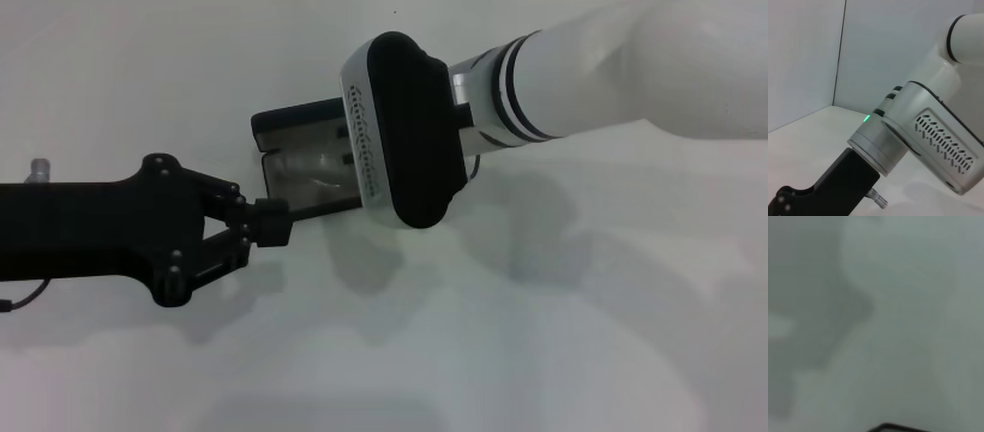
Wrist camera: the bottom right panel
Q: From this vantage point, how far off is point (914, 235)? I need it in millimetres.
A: ~319 millimetres
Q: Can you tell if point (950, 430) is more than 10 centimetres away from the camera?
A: yes
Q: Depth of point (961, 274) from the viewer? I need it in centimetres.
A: ~32.9 centimetres
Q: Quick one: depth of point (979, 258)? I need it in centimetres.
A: ~35.0 centimetres
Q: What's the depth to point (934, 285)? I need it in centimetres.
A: ~30.7 centimetres
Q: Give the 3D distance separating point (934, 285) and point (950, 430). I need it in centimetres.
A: ~9.3 centimetres
